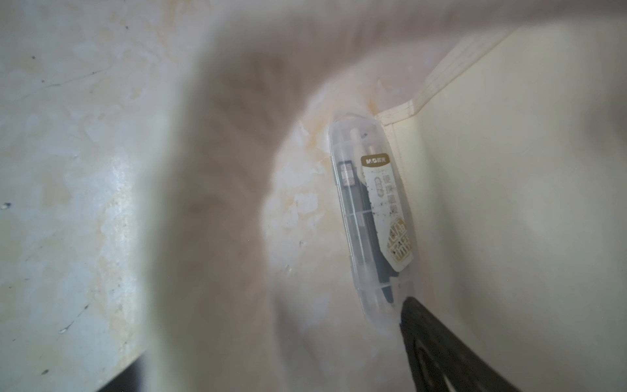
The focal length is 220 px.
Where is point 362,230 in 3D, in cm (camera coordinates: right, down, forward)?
(3.8, 2.6, 14.5)

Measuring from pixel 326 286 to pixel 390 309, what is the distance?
47mm

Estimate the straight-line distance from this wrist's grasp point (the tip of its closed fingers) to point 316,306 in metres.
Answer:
0.05

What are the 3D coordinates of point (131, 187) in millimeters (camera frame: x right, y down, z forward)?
(-112, -1, 141)

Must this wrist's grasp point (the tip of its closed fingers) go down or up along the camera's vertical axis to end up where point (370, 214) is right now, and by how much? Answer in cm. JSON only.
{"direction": "up", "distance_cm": 3.5}

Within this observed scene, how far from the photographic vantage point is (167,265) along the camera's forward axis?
0.14 meters

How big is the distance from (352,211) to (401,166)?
5.3cm

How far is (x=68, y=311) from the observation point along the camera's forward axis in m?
0.12

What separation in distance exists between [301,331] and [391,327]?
0.207ft

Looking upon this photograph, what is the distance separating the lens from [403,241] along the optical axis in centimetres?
14.4

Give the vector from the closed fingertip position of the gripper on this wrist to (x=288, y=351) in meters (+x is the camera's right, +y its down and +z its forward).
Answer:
(-0.011, 0.044, 0.042)

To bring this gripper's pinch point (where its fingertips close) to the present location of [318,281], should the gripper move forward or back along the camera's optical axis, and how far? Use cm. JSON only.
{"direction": "forward", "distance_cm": 5.2}

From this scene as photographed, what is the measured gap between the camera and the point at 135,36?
15.9cm

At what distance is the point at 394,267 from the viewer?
0.14m

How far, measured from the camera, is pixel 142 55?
157 mm

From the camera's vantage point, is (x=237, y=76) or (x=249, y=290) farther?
(x=237, y=76)

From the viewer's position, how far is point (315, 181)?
0.525 ft

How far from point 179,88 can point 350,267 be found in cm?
16.9

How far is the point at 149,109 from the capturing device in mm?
151

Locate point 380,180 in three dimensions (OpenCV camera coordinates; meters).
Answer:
(0.051, -0.005, 0.149)

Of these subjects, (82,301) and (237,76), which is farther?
(237,76)

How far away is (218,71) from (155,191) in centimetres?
9.2

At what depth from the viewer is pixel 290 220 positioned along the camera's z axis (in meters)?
0.15

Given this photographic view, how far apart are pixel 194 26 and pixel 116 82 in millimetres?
68
